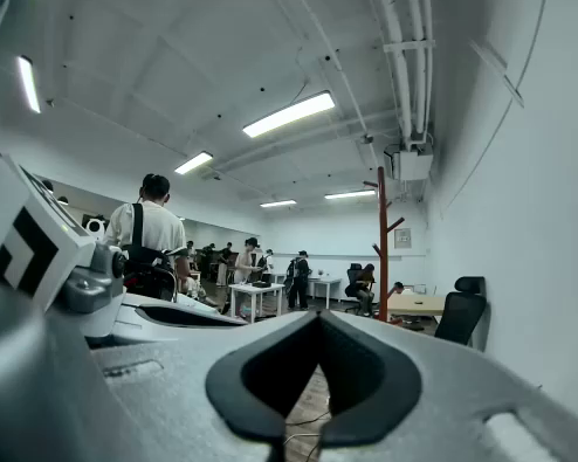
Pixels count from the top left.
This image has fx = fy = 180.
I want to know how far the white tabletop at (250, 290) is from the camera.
about 2.9 m
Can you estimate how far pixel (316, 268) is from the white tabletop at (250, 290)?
about 3.2 m
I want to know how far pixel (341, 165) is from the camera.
about 3.8 m
